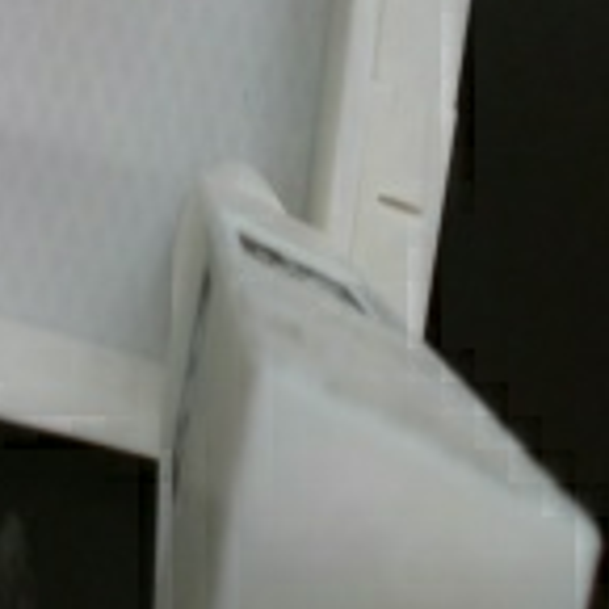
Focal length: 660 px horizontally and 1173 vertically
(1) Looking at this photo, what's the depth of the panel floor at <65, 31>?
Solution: Roughly 171 mm from the viewpoint.
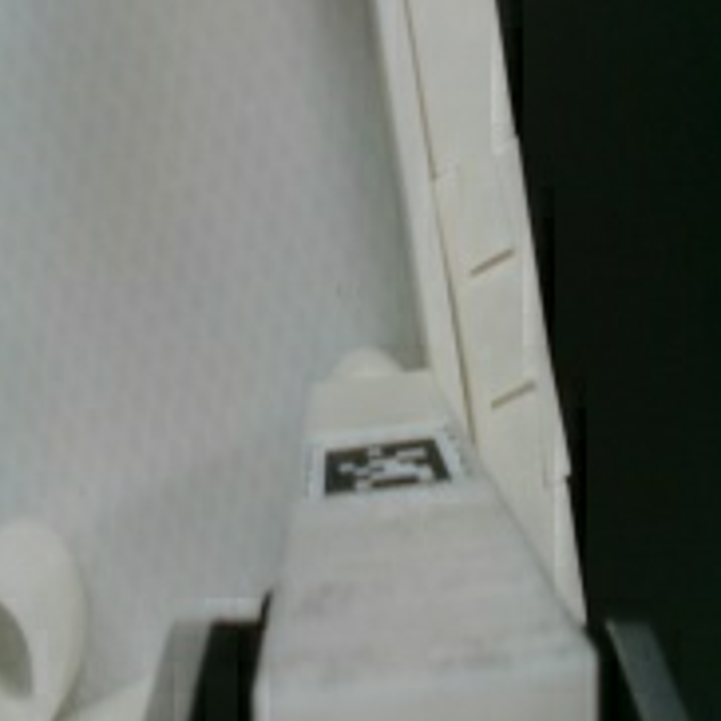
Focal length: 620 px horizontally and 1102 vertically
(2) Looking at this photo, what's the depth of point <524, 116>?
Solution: Roughly 179 mm from the viewpoint.
